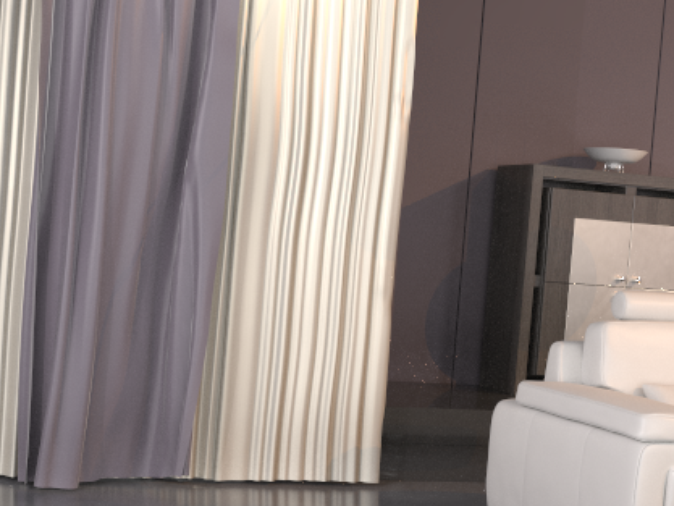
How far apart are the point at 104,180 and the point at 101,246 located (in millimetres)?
232

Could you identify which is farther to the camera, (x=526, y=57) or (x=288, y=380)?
(x=526, y=57)

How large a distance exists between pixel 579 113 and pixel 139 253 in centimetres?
290

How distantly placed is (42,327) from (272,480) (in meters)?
1.09

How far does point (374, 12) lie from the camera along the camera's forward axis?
5551mm

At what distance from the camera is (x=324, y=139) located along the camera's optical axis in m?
5.49

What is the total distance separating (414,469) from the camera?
230 inches

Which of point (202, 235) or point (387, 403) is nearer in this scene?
point (202, 235)

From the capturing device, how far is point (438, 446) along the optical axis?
19.3 feet

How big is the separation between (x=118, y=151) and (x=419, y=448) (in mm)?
1791

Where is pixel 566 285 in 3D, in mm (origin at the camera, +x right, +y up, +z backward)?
(1068, -153, -6726)

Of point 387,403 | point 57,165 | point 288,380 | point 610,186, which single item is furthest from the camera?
point 610,186

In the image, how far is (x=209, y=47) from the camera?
5169 mm

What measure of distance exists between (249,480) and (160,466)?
0.44m

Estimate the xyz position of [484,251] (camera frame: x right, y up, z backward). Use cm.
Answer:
(72, 1, -703)

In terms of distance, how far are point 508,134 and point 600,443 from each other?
298 centimetres

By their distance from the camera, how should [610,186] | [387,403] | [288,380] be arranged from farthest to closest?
[610,186], [387,403], [288,380]

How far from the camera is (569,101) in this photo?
716cm

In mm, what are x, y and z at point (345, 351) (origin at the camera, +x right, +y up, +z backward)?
(30, -384, -5561)

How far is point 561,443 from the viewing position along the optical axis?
4500mm

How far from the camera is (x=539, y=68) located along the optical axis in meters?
7.10

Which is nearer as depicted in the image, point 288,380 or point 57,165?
point 57,165

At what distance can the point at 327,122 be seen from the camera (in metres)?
5.49
